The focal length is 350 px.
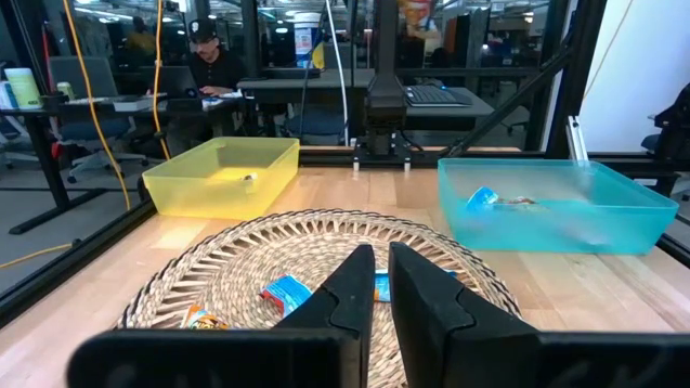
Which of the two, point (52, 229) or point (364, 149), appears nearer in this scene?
point (364, 149)

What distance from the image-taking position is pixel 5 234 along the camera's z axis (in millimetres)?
2404

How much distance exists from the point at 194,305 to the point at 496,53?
11.505ft

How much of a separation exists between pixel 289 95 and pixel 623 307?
3.070ft

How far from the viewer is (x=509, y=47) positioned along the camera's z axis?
3.145 meters

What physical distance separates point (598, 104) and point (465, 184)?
2.640 meters

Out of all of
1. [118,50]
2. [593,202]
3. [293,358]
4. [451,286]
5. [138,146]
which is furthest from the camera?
[138,146]

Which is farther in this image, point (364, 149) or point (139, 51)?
point (139, 51)

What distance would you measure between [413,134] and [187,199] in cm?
73.4

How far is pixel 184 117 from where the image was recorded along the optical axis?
202.4 centimetres

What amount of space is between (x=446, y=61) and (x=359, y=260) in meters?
3.501

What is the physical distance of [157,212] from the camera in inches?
22.23

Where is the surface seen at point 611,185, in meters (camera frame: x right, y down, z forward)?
(0.386, -0.012, 0.500)

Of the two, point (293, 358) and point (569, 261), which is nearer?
point (293, 358)

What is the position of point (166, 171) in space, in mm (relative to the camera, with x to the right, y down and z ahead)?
(-294, -36, 576)

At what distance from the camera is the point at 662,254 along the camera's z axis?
43.2 centimetres

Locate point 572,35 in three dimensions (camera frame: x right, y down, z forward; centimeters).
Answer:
(41.1, -28.7, 62.7)

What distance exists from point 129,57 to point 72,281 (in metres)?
3.429

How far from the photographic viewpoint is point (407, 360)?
82 mm

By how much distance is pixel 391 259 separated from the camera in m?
0.098

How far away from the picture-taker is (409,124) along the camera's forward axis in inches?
42.24

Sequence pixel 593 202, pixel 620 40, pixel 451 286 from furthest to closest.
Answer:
pixel 620 40 → pixel 593 202 → pixel 451 286

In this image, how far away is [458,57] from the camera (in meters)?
3.219
